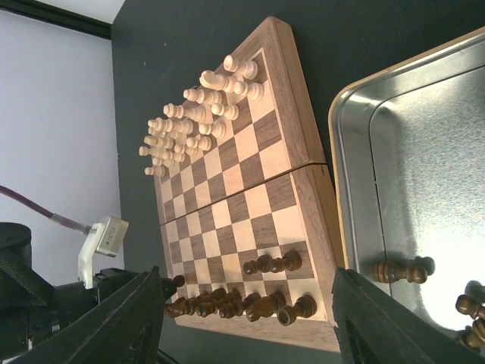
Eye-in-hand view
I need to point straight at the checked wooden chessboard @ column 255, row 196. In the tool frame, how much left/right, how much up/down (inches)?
It's 0.3 in right and 2.6 in down.

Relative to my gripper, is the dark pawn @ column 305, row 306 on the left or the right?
My answer: right.

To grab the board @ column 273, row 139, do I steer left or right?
From what I can see, right.

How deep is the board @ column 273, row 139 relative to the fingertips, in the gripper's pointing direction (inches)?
Something like 7.3 in.

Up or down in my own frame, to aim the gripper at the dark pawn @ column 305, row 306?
Shift down.

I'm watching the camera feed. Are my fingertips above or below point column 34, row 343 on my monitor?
The fingertips appear above point column 34, row 343 in the 2D image.

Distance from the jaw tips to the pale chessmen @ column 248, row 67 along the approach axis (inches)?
Still 8.8 in.

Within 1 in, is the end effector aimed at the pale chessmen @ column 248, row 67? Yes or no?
No

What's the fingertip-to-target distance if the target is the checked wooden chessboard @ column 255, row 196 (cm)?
It measures 19.2 cm.

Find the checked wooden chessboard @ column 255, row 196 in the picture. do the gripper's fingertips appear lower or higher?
In the picture, the gripper's fingertips appear lower than the checked wooden chessboard @ column 255, row 196.

